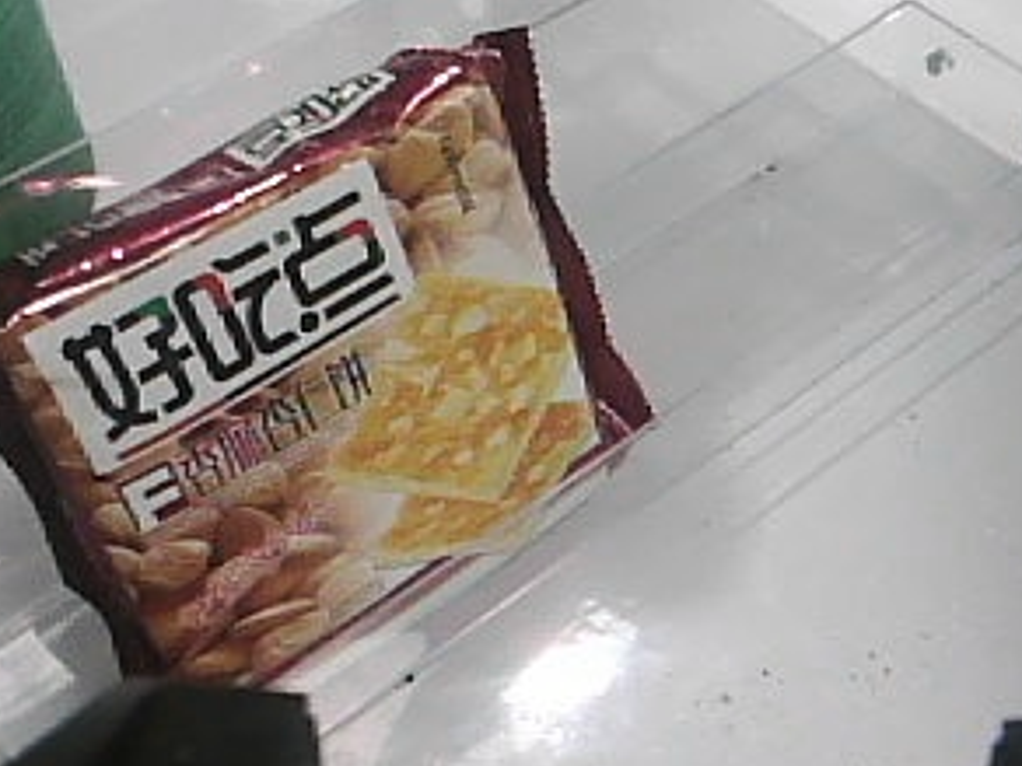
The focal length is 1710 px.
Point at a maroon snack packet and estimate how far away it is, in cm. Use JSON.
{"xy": [302, 379], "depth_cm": 37.2}
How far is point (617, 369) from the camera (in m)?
0.445
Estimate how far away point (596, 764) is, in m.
0.410
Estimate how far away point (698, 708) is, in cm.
41.9
